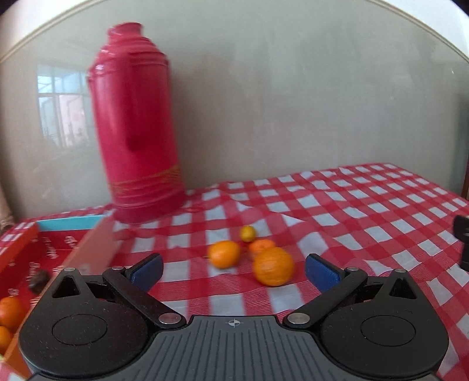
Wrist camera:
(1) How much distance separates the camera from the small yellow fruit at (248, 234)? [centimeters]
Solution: Close to 27.8 centimeters.
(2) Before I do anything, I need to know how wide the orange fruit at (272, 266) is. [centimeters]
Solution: Around 4.0 centimeters, I'd say.
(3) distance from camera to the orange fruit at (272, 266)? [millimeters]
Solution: The orange fruit at (272, 266) sits about 197 millimeters away.
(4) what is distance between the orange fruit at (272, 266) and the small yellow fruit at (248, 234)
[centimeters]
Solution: About 8.5 centimeters, straight-line.
